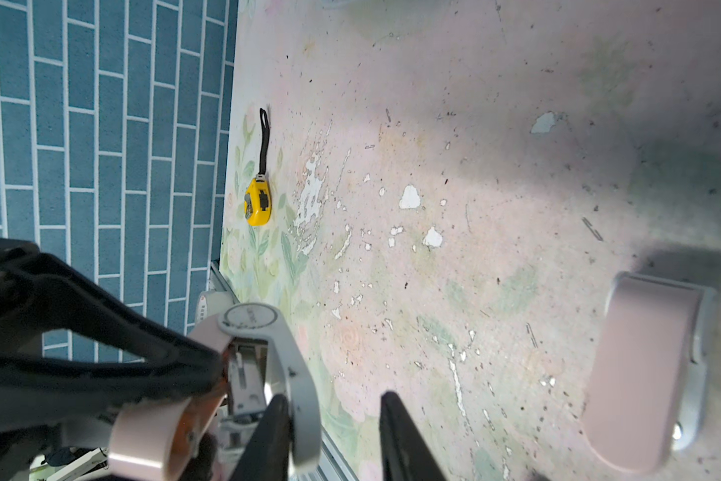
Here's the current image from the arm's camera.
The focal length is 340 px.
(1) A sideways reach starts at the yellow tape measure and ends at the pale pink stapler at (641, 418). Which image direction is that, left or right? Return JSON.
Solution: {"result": "right"}
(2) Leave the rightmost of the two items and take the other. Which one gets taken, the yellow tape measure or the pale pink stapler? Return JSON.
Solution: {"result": "the yellow tape measure"}
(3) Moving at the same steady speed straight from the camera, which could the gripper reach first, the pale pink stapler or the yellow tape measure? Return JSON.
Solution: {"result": "the pale pink stapler"}
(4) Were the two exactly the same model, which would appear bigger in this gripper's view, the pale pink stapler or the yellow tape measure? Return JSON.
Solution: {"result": "the pale pink stapler"}
